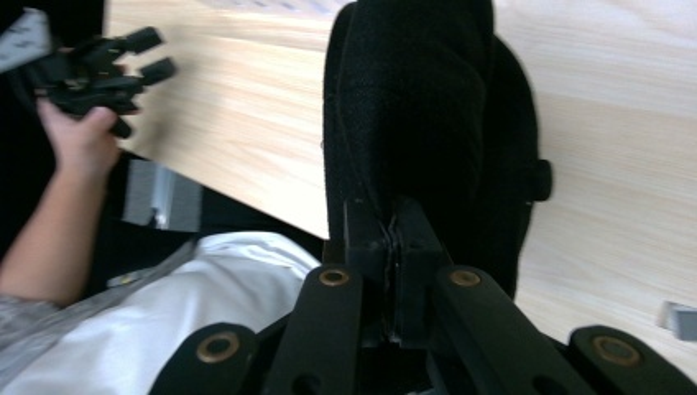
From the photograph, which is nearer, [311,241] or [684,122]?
[684,122]

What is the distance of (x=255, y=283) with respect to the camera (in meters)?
0.50

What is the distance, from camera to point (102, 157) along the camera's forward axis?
42.1cm

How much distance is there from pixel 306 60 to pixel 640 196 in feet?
1.07

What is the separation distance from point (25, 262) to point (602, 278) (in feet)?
2.06

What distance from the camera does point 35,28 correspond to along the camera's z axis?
1.130 ft

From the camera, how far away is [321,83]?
15.19 inches

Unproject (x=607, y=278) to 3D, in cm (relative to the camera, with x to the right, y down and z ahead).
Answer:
(20.0, 6.3, 27.4)

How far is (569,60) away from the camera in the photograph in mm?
271

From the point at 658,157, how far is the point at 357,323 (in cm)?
29.4

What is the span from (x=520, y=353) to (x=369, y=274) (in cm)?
3.6

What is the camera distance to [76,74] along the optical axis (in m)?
0.38

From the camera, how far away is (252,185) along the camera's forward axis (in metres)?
0.45

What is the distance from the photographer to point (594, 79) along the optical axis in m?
0.27

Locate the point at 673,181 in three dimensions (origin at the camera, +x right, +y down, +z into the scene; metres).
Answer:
(0.228, -0.011, 0.249)

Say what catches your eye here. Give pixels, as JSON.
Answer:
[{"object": "black cap", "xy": [420, 107]}]

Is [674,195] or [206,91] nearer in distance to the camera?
[674,195]

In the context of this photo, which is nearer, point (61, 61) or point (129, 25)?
point (61, 61)
